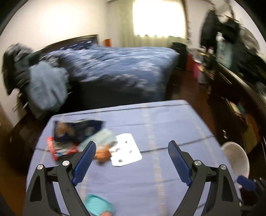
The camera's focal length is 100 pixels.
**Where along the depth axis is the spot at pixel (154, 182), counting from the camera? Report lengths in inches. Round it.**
approximately 7 in

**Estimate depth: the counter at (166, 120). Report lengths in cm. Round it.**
approximately 30 cm

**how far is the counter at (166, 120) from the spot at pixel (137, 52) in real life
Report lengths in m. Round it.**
approximately 1.15 m

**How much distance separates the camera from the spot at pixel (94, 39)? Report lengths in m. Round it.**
approximately 2.11 m

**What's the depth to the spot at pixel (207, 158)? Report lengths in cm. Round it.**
approximately 18 cm

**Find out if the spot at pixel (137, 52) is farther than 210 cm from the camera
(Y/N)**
N

